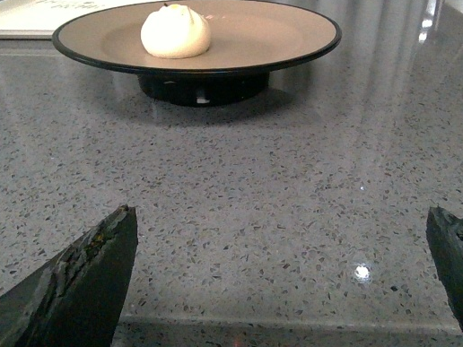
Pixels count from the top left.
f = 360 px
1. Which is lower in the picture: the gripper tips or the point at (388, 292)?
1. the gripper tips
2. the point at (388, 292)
2
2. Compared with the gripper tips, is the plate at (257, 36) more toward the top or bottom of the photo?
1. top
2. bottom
1
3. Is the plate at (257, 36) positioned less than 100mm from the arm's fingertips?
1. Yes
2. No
2
